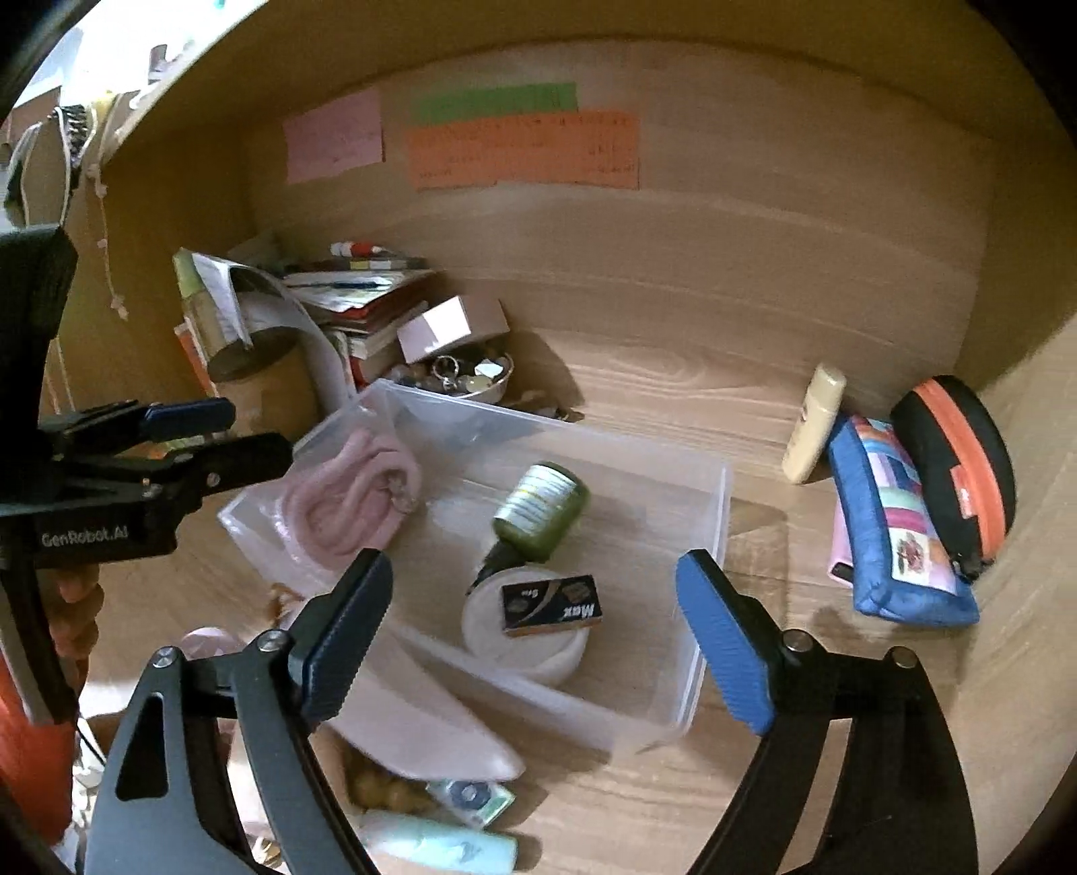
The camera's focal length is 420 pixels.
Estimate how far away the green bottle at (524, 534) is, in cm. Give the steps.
Real size ≈ 3.9 cm
Opposite edges: (495, 514), (551, 553)
Size in the image = √((551 − 495)² + (553 − 514)²) = 68 px
Distance from the camera = focal length × real size ÷ size in the image = 420 × 3.9 ÷ 68 = 24.1 cm
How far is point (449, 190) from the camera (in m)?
0.316
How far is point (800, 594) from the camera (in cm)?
22.5
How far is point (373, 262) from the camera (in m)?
0.331
